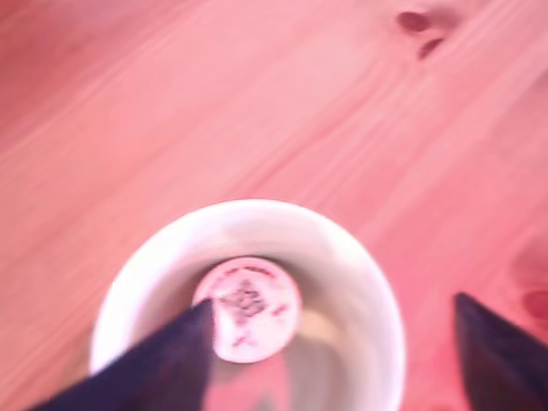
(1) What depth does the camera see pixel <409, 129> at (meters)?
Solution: Pixel <409, 129> sits about 0.272 m away.
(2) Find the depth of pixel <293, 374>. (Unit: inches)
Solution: Depth: 9.0 in.
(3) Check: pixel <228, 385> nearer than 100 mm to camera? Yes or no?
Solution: No.
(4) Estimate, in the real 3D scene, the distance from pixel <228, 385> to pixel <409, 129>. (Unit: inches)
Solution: About 5.4 in.
